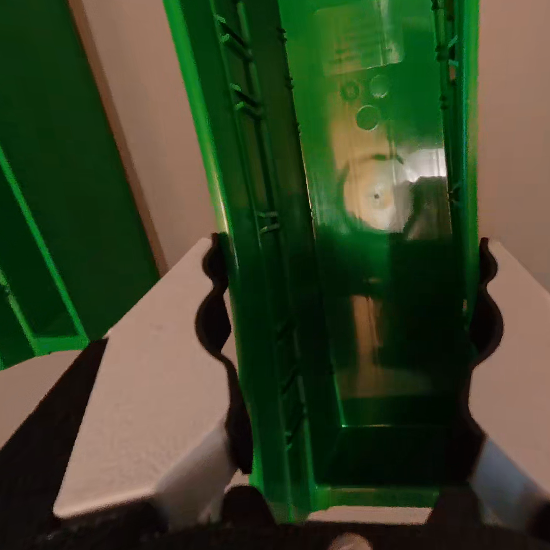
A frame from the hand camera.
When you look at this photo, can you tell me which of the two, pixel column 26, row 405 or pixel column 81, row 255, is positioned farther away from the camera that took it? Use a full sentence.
Depth comparison of pixel column 26, row 405 and pixel column 81, row 255: the farther is pixel column 26, row 405.
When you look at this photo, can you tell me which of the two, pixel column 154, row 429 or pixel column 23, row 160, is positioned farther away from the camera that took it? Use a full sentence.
Depth comparison of pixel column 154, row 429 and pixel column 23, row 160: the farther is pixel column 23, row 160.
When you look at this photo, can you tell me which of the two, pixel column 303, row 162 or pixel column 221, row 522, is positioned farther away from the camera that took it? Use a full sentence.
Depth comparison of pixel column 303, row 162 and pixel column 221, row 522: the farther is pixel column 303, row 162.
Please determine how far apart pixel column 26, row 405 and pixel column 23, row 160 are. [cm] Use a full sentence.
The vector from pixel column 26, row 405 to pixel column 23, row 160 has a length of 32.0 centimetres.
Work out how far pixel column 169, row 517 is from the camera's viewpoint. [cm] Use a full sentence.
In camera coordinates, pixel column 169, row 517 has a depth of 6.6 centimetres.
